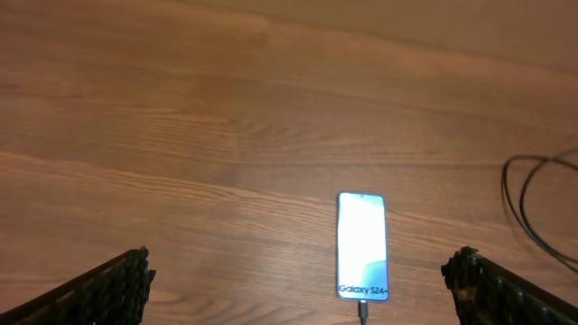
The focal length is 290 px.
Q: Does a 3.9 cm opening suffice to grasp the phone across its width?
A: nope
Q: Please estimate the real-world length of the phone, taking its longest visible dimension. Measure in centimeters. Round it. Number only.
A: 16
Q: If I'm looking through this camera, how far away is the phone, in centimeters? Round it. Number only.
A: 46
